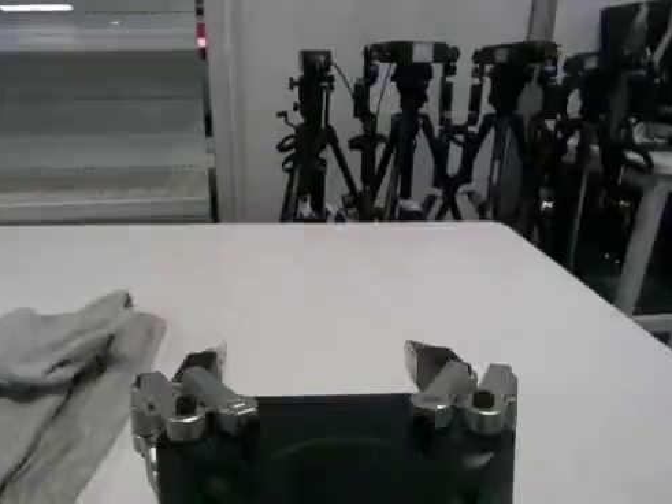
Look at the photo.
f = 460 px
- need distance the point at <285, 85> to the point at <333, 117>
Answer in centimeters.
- approx. 19.1 cm
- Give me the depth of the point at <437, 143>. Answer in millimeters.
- approx. 1296 mm
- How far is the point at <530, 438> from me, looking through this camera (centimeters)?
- approx. 30.0 cm
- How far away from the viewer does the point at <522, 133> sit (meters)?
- approx. 1.260 m
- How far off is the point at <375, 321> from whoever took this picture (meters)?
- approx. 0.440 m
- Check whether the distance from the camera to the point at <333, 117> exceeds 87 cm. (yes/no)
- yes
